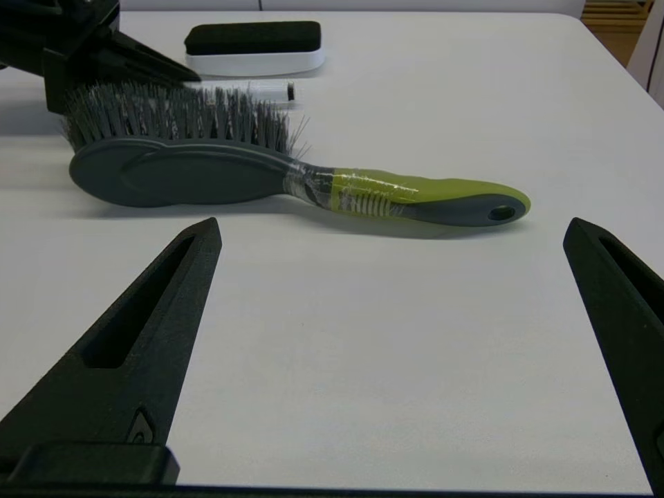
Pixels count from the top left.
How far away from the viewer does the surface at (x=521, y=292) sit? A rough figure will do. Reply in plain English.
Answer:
The range from the camera to the surface at (x=521, y=292) is 0.23 m.
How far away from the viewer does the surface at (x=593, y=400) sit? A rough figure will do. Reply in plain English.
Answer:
The range from the camera to the surface at (x=593, y=400) is 0.18 m.
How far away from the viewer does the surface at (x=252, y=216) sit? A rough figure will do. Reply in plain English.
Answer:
The range from the camera to the surface at (x=252, y=216) is 0.28 m.
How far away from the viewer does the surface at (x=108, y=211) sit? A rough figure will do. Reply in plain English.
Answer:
The range from the camera to the surface at (x=108, y=211) is 0.29 m.
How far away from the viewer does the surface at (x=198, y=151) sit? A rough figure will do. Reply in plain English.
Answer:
The range from the camera to the surface at (x=198, y=151) is 0.26 m.
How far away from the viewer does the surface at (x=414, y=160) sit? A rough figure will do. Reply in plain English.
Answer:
The range from the camera to the surface at (x=414, y=160) is 0.31 m.
